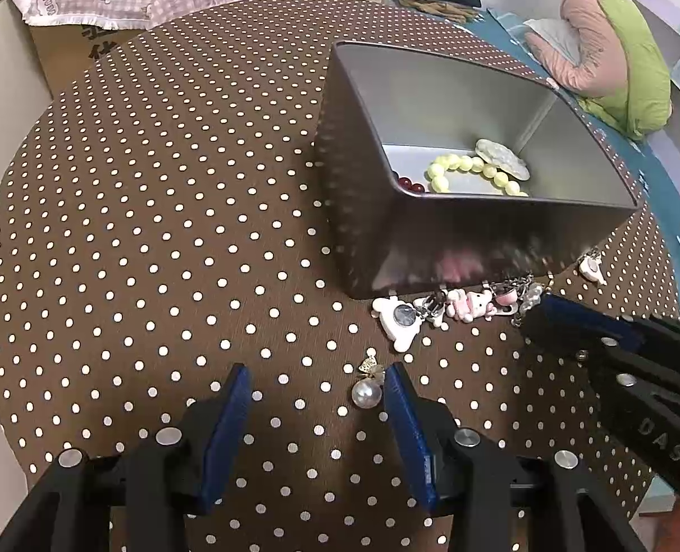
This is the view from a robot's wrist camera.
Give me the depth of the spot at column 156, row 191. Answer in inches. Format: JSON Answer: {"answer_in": 6.3}
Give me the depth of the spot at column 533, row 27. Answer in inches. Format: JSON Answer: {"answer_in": 43.1}
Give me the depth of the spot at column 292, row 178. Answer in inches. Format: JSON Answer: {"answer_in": 7.0}
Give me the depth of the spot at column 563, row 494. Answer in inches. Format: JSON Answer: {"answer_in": 2.0}
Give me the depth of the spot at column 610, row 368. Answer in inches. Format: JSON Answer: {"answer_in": 3.7}
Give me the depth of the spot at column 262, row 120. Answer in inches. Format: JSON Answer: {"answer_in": 7.7}
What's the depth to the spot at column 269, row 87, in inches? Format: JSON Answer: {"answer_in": 8.4}
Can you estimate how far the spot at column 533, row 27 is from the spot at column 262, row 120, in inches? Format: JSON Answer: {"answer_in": 65.6}
